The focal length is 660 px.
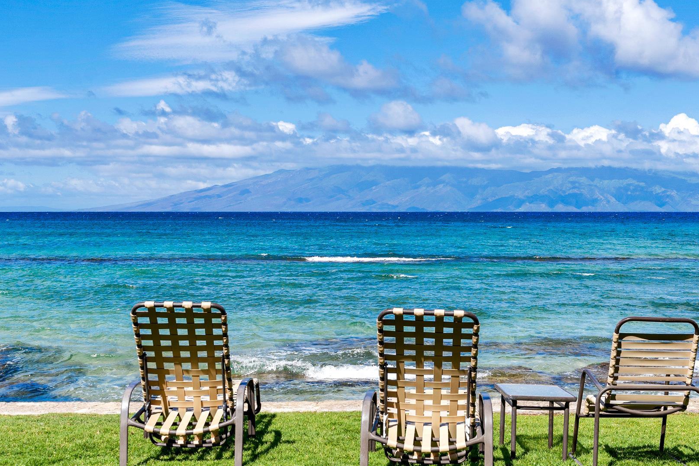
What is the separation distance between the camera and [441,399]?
578 centimetres

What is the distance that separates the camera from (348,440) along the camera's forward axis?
23.1 ft

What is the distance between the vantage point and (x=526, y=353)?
15.2 m

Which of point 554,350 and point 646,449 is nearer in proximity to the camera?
point 646,449

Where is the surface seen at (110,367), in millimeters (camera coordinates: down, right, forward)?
(2854, -5060, 13868)

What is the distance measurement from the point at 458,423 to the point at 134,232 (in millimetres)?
77808

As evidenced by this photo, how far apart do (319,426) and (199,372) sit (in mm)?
1906

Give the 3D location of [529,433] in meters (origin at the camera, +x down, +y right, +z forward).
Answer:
(2.27, 2.03, 7.45)

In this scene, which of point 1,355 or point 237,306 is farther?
point 237,306

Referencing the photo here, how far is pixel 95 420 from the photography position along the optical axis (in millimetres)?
7984

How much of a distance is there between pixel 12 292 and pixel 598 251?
4116 cm

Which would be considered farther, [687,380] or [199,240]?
[199,240]

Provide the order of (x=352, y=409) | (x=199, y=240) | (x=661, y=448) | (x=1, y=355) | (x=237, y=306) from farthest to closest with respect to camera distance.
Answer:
(x=199, y=240), (x=237, y=306), (x=1, y=355), (x=352, y=409), (x=661, y=448)

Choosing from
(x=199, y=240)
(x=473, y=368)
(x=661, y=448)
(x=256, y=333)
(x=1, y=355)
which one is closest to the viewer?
(x=473, y=368)

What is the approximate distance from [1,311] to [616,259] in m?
37.0

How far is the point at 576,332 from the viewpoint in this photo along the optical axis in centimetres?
1789

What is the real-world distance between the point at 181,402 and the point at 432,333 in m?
2.57

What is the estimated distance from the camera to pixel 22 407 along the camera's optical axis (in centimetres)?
910

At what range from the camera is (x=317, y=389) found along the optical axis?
12052 mm

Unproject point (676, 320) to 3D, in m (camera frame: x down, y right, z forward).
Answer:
(0.81, 2.99, 6.10)

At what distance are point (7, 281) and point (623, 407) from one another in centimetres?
3049

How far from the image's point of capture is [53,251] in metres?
50.9

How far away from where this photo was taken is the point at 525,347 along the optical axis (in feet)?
51.9
